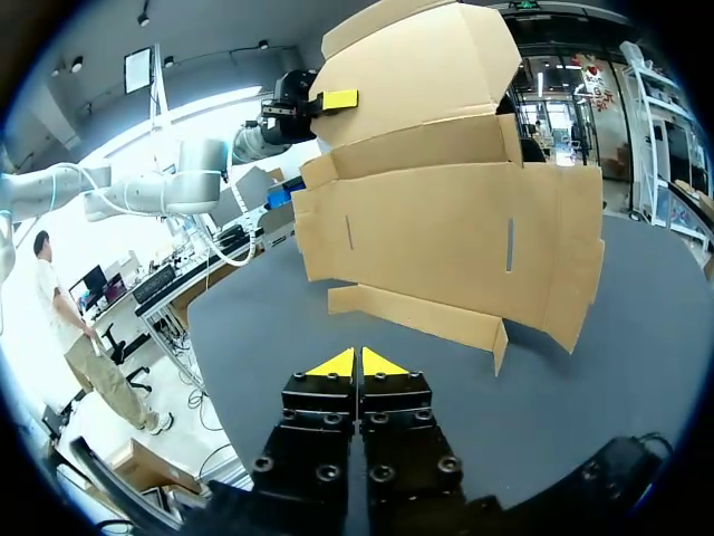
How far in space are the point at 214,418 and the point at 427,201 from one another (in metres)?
1.561

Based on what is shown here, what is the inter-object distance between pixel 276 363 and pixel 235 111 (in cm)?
376.1

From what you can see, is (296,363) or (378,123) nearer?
(378,123)

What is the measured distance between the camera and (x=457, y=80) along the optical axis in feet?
0.432

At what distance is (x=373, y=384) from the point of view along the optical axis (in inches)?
3.18

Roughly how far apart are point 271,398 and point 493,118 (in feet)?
1.089

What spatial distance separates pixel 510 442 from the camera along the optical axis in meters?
0.110

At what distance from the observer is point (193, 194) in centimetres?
31.9

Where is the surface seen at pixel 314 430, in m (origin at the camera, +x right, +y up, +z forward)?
(-0.015, -0.052, 0.062)

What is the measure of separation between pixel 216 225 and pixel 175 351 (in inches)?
62.53

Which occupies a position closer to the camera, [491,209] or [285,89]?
[491,209]

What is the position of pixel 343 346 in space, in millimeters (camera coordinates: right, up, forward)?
(-20, -93, 269)

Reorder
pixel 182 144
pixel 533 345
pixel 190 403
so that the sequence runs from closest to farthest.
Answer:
pixel 533 345, pixel 182 144, pixel 190 403

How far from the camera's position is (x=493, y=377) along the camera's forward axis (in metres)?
0.168

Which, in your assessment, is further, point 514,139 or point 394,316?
point 394,316

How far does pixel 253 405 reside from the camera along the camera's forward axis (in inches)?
8.34

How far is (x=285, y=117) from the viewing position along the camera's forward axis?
9.98 inches

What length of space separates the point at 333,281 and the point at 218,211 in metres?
2.832

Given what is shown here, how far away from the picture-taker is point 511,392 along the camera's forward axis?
147 mm

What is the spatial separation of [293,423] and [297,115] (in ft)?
1.060

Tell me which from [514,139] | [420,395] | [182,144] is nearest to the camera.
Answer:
[420,395]

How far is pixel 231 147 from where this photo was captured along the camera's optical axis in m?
0.348

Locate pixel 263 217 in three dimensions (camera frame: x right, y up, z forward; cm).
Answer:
(-73.1, 39.0, 166.4)
